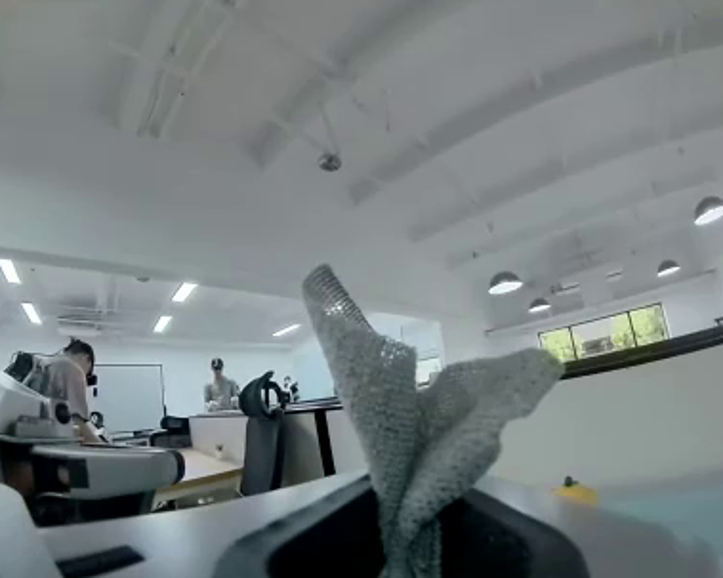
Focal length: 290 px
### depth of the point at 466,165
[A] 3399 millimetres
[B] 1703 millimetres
A

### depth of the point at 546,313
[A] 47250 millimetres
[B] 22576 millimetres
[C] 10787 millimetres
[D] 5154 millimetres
D

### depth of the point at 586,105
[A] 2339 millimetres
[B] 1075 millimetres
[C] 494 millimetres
A

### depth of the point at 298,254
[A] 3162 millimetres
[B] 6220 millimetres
A

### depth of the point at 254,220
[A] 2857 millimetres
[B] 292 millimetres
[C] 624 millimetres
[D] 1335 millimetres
A

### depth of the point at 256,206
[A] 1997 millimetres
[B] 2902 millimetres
B

